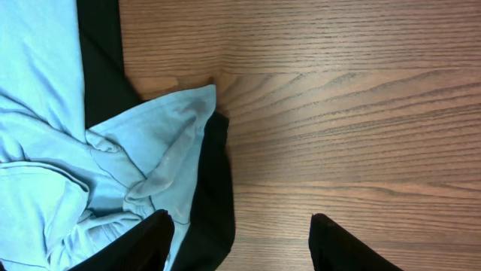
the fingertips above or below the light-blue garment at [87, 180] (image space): Below
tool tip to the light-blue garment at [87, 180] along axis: 15.7 centimeters
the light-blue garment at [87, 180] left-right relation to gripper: Left
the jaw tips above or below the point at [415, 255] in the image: Above
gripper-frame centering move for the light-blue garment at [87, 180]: Left: 17.7 centimeters; down: 9.6 centimeters
